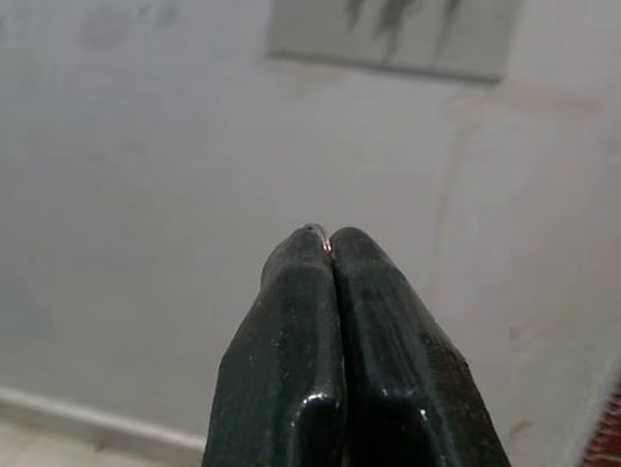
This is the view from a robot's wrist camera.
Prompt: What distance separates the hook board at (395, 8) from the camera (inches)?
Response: 22.2 in

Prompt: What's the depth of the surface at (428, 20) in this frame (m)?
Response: 0.563 m

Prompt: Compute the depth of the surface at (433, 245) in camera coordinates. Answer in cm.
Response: 68.5 cm

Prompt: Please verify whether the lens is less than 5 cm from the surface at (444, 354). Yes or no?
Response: no

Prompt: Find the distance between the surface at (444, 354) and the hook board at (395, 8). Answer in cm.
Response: 58.0 cm

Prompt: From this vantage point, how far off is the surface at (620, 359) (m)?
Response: 0.722 m

